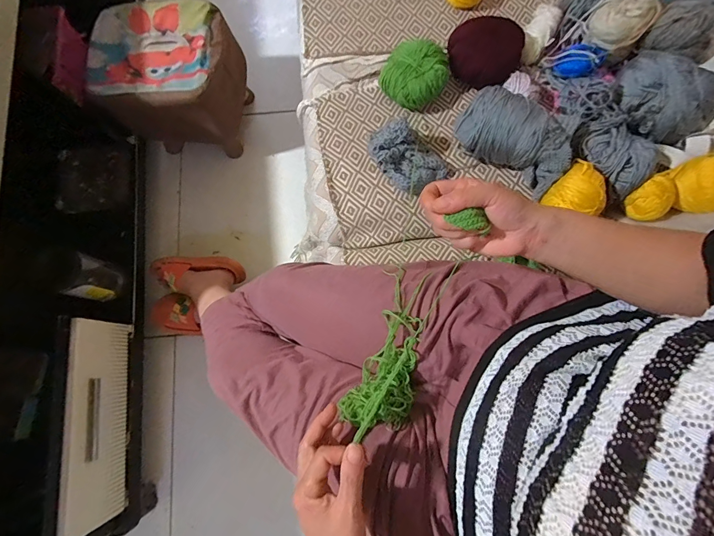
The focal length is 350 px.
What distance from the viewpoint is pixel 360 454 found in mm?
299

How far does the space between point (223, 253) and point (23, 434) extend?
0.488 metres

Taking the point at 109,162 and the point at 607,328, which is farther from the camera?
the point at 109,162

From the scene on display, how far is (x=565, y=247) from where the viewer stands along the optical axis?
1.078ft

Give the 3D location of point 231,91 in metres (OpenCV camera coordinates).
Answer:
(-0.295, -0.413, 0.824)

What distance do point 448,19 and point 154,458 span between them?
1019 mm

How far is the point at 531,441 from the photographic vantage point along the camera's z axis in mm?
291

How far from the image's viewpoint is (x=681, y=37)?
0.472 meters

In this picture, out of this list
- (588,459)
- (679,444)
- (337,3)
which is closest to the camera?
(679,444)

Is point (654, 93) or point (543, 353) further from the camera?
point (654, 93)

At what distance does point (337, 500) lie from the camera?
29.2 cm

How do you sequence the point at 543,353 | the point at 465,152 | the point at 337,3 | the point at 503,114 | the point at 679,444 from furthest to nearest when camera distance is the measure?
the point at 337,3 → the point at 465,152 → the point at 503,114 → the point at 543,353 → the point at 679,444

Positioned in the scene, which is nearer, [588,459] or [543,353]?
[588,459]

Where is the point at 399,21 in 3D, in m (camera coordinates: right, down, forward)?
(0.068, -0.396, 0.566)

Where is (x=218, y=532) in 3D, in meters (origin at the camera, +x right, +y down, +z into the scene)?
(-0.318, 0.606, 0.807)

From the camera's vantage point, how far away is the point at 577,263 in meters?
0.331

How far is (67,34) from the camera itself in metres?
0.805

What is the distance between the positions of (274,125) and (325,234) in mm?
535

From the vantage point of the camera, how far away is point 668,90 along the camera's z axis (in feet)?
1.537

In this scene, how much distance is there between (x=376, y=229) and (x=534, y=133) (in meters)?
0.246

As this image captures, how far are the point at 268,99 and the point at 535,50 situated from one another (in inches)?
26.72

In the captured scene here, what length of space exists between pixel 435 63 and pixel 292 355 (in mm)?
456

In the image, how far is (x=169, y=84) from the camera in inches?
27.50
